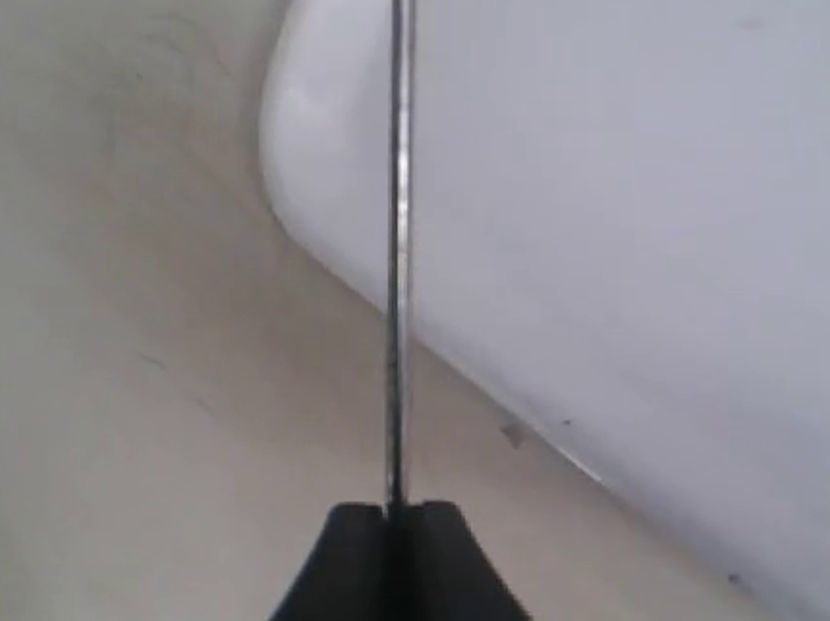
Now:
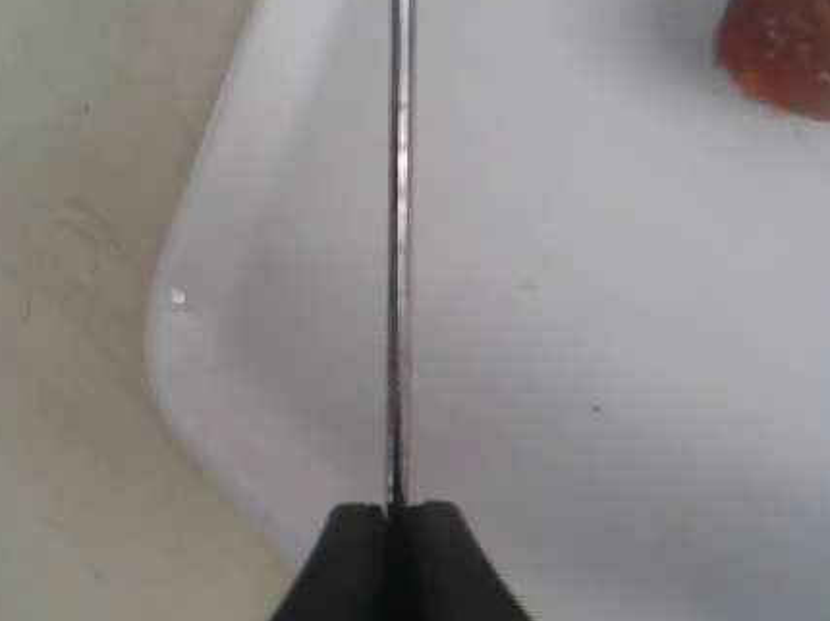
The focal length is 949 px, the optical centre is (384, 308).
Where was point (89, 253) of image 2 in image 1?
[182, 64]
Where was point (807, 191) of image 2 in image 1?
out of view
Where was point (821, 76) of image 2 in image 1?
out of view
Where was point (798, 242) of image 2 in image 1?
out of view
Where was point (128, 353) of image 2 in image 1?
[234, 166]
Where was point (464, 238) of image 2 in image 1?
out of view
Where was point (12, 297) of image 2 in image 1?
[92, 125]
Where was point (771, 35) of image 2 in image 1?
out of view
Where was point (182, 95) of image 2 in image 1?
out of view
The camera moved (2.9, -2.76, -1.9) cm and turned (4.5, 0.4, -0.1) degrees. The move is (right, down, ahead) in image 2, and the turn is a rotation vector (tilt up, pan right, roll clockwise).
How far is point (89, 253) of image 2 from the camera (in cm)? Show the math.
Same point in image 1: (182, 64)
Lens distortion: small
Corrected for the turn = (182, 64) rotated by (-4.5, -0.4, 0.1) degrees = (179, 141)
Disparity in y = 141 - 253 = -112 px
Pixels from centre = 141 - 308 = -167 px
Depth = (focal length * move down - pixels from centre * move ahead) / disparity = (949 * (-2.76) - (-167) * (-1.9)) / (-112) = (-2619.24 - 317.3) / (-112) = -2936.54 / (-112) = 26.2 cm
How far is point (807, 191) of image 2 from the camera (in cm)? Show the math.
Same point in image 1: out of view, so can't triangulate
Depth ~ 13.3 cm
